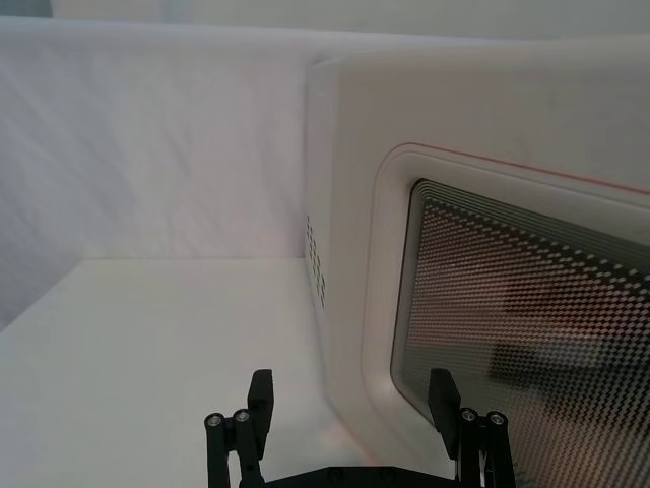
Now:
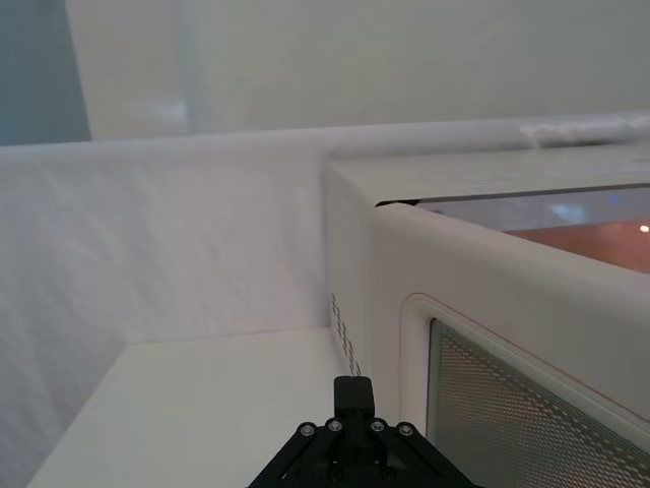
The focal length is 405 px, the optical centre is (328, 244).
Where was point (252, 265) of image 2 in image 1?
[223, 182]
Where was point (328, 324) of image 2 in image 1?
[302, 254]
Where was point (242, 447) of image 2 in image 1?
[190, 362]
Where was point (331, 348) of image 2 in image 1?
[303, 278]
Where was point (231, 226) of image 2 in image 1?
[202, 134]
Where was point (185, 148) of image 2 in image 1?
[153, 37]
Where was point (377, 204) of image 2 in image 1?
[354, 57]
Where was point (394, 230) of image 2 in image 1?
[370, 75]
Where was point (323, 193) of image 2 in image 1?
[306, 106]
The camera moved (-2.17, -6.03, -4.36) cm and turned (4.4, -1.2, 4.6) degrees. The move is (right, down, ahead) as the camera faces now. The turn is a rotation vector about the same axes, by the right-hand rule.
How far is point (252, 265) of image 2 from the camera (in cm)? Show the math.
Match in image 1: (223, 182)
Lens distortion: small
Corrected for the turn = (223, 182) rotated by (-4.4, 1.2, -4.6) degrees = (229, 222)
Parallax in y = 222 - 265 = -43 px
Pixels from centre = 222 - 244 = -22 px
Depth = (focal length * move down - pixels from centre * move ahead) / parallax = (405 * (-6.03) - (-22) * (-4.36)) / (-43) = (-2442.15 - 95.92) / (-43) = -2538.07 / (-43) = 59.0 cm
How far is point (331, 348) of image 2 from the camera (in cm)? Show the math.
Match in image 1: (303, 278)
Lens distortion: small
Corrected for the turn = (303, 278) rotated by (-4.4, 1.2, -4.6) degrees = (315, 311)
Parallax in y = 311 - 348 = -37 px
Pixels from centre = 311 - 244 = 67 px
Depth = (focal length * move down - pixels from centre * move ahead) / parallax = (405 * (-6.03) - 67 * (-4.36)) / (-37) = (-2442.15 - (-292.12)) / (-37) = -2150.03 / (-37) = 58.1 cm
